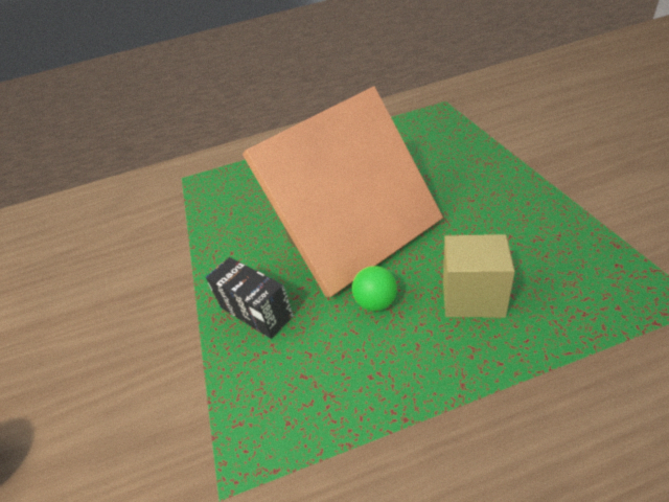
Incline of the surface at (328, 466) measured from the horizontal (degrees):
0 degrees
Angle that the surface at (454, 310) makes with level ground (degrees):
90 degrees
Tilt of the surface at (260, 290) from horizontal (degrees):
0 degrees
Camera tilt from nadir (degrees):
47 degrees
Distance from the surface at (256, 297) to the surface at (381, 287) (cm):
10.6 centimetres
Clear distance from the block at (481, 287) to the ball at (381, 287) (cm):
4.2 centimetres
